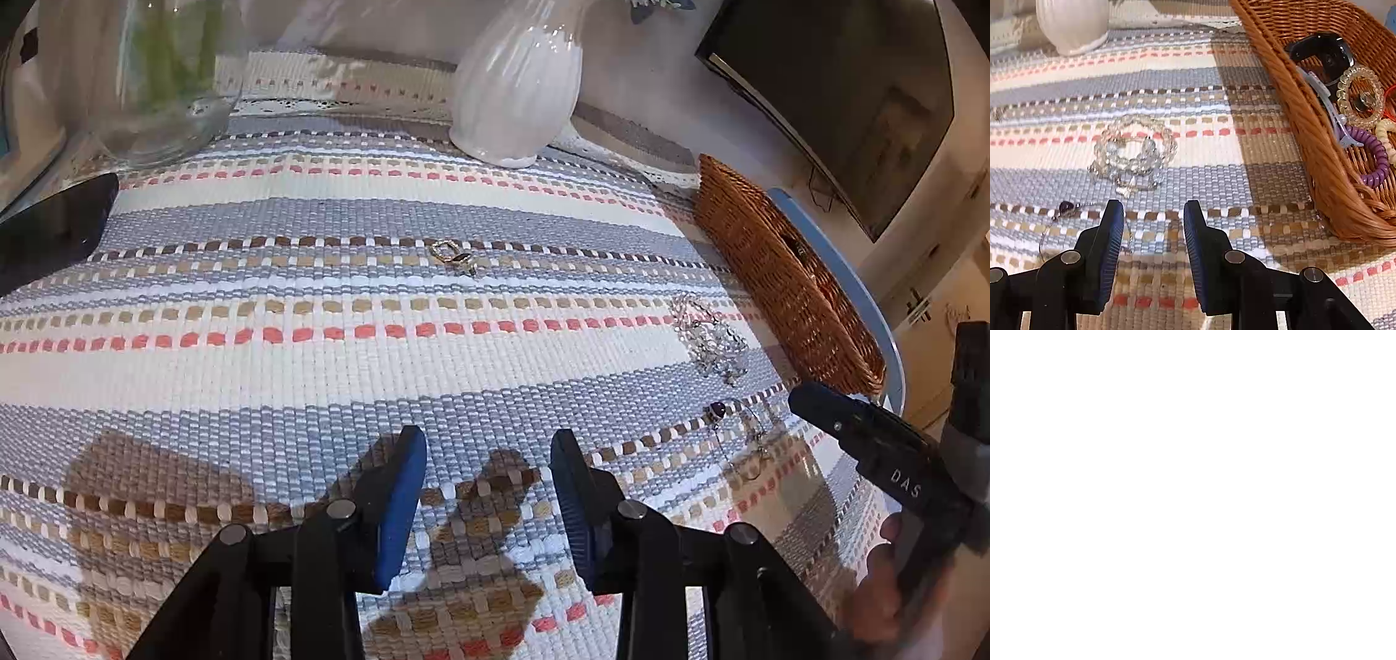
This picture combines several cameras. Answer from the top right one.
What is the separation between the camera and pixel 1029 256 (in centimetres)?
13.8

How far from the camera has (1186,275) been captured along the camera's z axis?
13.7cm

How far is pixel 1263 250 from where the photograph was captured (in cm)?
14.5

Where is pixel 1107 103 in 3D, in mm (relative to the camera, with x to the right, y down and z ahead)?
(-79, -57, 228)

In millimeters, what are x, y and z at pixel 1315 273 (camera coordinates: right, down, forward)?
(40, 35, 72)

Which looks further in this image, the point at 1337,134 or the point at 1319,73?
the point at 1319,73

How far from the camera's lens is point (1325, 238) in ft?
0.48

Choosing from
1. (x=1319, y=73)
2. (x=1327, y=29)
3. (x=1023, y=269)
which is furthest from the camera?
(x=1327, y=29)

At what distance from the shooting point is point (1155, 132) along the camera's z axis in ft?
0.67

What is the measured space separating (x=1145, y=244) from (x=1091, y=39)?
0.26 metres

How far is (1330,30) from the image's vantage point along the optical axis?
272mm

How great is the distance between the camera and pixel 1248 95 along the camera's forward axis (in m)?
0.23

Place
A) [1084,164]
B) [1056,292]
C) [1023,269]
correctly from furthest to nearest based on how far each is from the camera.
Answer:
[1084,164], [1023,269], [1056,292]

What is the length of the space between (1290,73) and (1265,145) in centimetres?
6.6

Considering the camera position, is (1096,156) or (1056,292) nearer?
(1056,292)

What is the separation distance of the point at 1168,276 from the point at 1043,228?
9.0 cm

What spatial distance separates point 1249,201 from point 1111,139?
115 mm

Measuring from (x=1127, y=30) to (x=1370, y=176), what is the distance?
1.110 ft

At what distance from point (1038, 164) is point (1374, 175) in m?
0.25

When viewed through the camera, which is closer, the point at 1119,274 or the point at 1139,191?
the point at 1119,274

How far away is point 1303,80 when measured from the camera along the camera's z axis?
0.437 ft

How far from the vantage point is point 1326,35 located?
18.4 centimetres

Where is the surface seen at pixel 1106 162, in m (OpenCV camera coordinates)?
(-0.064, -0.001, 0.185)
